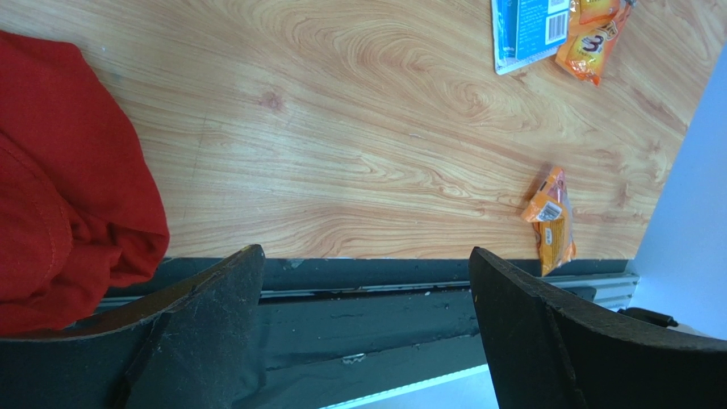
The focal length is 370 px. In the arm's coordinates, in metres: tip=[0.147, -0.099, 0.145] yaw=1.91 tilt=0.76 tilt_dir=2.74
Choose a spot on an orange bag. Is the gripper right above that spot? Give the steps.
Orange bag: at (548, 212)
Where the gripper would land: (260, 178)
Offset right in the image ≈ 0.321 m
Offset up in the image ≈ -0.078 m
Image right, in the arm's axes = (cos(yaw), sin(yaw)) = (cos(1.91), sin(1.91)) = (-0.333, 0.943)
Image up, in the arm's axes = (-sin(yaw), cos(yaw)) = (-0.943, -0.333)
Move = offset right · image right + offset up · image up = 0.321 · (-0.333, 0.943) + (-0.078) · (-0.943, -0.333) = (-0.033, 0.329) m
New position = tip + move = (0.147, -0.099) + (-0.033, 0.329) = (0.114, 0.230) m
Length of the move = √((-0.033)² + 0.329²) = 0.331 m
Lined up (within 0.02 m)? 0.331 ≥ 0.02, so no
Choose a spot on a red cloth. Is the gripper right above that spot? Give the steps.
Red cloth: at (84, 236)
Where the gripper would land: (260, 178)
Offset right in the image ≈ -0.102 m
Offset up in the image ≈ -0.007 m
Image right, in the arm's axes = (cos(yaw), sin(yaw)) = (cos(1.91), sin(1.91)) = (-0.333, 0.943)
Image up, in the arm's axes = (-sin(yaw), cos(yaw)) = (-0.943, -0.333)
Move = offset right · image right + offset up · image up = -0.102 · (-0.333, 0.943) + (-0.007) · (-0.943, -0.333) = (0.041, -0.094) m
New position = tip + move = (0.147, -0.099) + (0.041, -0.094) = (0.188, -0.193) m
Length of the move = √(0.041² + (-0.094)²) = 0.103 m
Lined up (within 0.02 m)? 0.103 ≥ 0.02, so no
